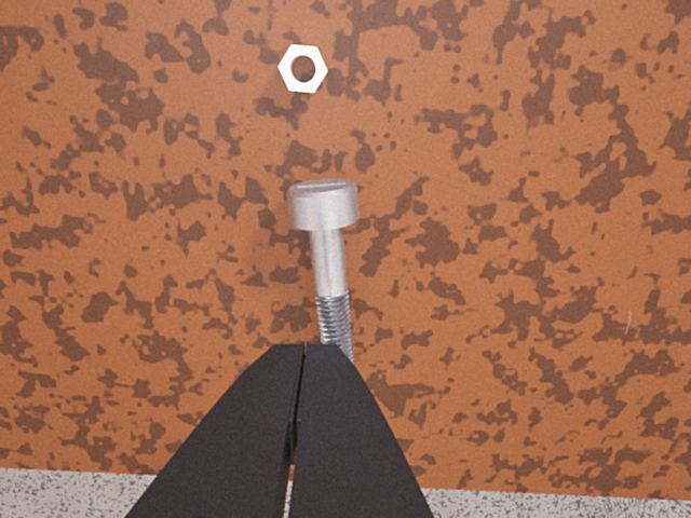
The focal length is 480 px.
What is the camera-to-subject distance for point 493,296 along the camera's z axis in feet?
0.596

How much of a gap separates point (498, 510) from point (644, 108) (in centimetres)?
157.4

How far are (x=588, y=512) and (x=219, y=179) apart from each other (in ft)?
5.616

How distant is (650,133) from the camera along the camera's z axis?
0.161 meters

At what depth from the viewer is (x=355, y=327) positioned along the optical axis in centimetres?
18.6

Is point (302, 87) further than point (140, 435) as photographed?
No

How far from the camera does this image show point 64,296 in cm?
18.0

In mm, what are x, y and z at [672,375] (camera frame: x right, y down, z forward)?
(133, 47, 195)

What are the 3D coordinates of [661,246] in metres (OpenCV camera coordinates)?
(0.115, -0.005, 0.175)

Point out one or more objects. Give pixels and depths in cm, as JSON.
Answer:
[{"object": "bolt", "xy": [326, 240], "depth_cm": 15.5}, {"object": "nut", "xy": [288, 63], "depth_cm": 14.6}]

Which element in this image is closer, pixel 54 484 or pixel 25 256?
pixel 25 256

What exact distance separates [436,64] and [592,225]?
80mm

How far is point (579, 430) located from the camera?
0.204 m

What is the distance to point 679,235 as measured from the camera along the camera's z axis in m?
0.174

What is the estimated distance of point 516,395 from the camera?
198mm

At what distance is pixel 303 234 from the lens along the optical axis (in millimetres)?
172
